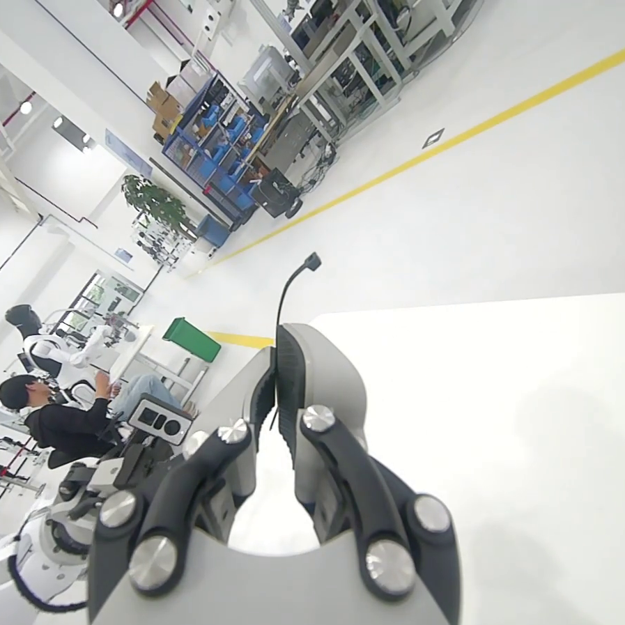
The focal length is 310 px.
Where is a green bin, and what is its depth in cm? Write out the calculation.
Pixel: (181, 333)
Edge pixels: (169, 326), (218, 352)
Size in the image = √((218 - 169)² + (352 - 326)²) = 55 px
Physical size ≈ 48.3 cm
Distance = focal length × physical size / size in the image = 310 × 48.3 / 55 = 272.2 cm
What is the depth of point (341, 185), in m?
2.879
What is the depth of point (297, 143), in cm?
397.8
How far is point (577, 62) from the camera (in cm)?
144.3
